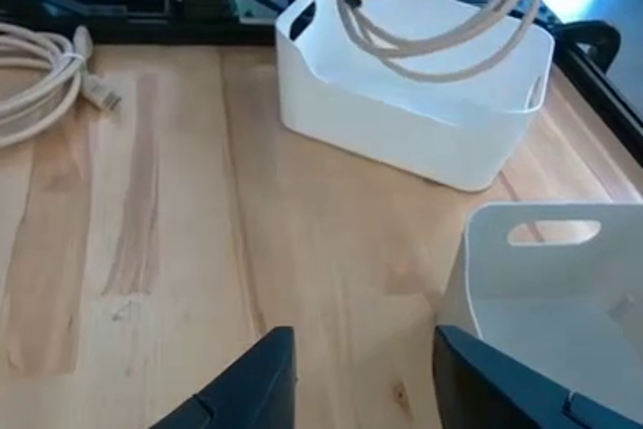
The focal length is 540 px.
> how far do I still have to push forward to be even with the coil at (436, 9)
40.3 cm
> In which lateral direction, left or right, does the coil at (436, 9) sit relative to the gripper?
right
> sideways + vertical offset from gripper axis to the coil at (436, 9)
8.1 cm to the right, 9.9 cm up
